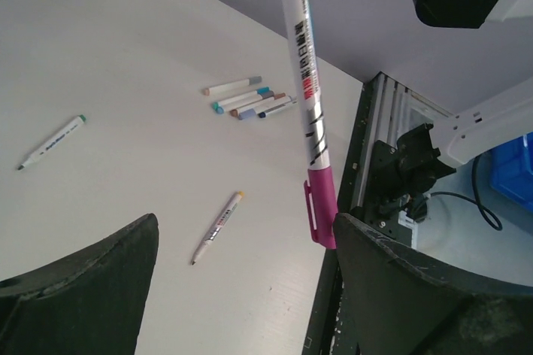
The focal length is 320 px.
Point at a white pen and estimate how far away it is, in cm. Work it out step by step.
Location: (78, 120)
Endpoints: (19, 170), (84, 116)
Size in pixels = √((84 − 19)² + (170 − 116)²) = 85 px
Actual size ≈ 11.1 cm
Depth = focal length × actual size ÷ size in pixels = 320 × 11.1 ÷ 85 = 41.8 cm
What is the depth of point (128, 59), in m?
0.543
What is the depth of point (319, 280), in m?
0.496
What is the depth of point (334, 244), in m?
0.159
